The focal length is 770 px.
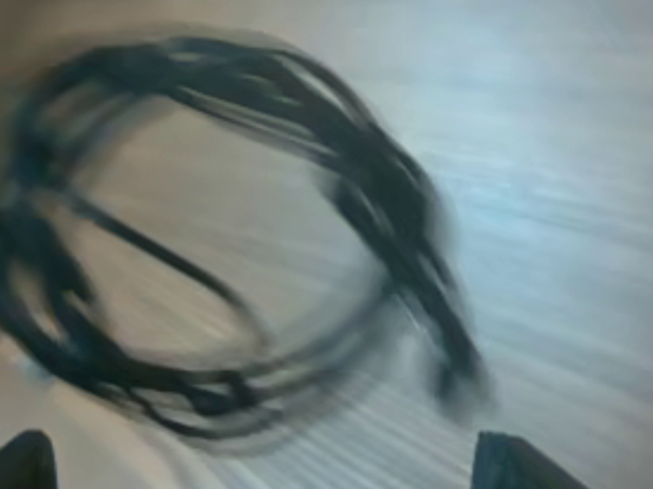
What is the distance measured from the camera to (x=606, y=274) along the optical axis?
1.217ft

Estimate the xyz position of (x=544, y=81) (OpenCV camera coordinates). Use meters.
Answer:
(0.114, -0.086, 0.408)

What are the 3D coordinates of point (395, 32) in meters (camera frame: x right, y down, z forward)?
(0.043, -0.135, 0.484)

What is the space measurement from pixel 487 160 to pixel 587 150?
55 mm

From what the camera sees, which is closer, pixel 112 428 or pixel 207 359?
pixel 207 359

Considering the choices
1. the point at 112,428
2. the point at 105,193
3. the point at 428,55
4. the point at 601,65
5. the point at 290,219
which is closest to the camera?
the point at 601,65

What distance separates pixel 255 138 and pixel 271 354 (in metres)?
0.16

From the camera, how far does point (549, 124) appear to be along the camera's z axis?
403 millimetres

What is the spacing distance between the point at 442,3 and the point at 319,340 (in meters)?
0.22

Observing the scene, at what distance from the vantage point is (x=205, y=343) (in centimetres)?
55.5

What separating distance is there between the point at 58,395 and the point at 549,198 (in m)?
0.47

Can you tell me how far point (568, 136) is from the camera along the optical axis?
395 mm

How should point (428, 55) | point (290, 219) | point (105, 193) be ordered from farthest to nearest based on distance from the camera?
1. point (105, 193)
2. point (290, 219)
3. point (428, 55)

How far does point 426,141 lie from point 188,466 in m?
0.28

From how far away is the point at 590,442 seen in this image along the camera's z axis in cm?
36.4

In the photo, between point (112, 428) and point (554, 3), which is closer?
point (554, 3)

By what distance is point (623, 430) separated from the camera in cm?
35.5

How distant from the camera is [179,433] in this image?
55.5 cm

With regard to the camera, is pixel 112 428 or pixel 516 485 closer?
pixel 516 485

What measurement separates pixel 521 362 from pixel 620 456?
0.203 feet

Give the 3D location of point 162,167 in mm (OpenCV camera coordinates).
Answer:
(-136, -64, 629)

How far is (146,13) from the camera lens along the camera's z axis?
692 millimetres

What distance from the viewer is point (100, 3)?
0.76m
